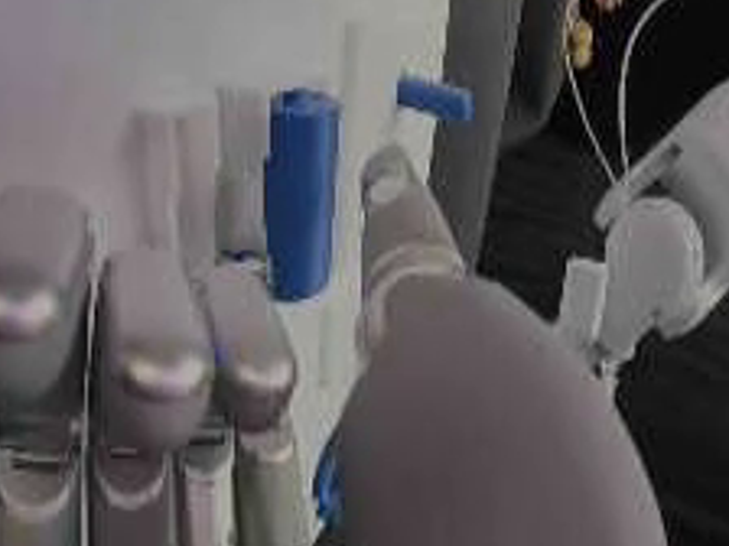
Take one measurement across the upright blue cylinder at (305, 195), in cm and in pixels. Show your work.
Real span ≈ 2.3 cm
Edges: (266, 193), (334, 197)
Span in pixels = √((334 − 266)² + (197 − 193)²) = 68 px
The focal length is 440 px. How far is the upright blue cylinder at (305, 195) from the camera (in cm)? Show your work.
Depth = focal length × real span ÷ span in pixels = 440 × 2.3 ÷ 68 = 14.9 cm
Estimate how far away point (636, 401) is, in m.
1.042
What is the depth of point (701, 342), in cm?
117.1
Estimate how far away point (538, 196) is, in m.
1.910
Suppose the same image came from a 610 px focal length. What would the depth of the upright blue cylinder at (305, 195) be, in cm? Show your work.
Depth = focal length × real span ÷ span in pixels = 610 × 2.3 ÷ 68 = 20.6 cm
